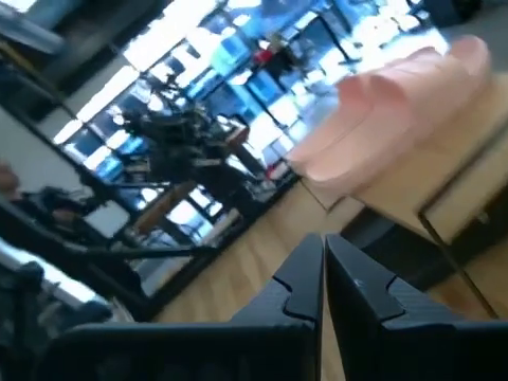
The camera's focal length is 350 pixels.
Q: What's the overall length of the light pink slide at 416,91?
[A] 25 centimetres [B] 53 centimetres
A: A
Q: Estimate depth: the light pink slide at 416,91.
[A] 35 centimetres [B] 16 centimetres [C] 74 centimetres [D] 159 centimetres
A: A
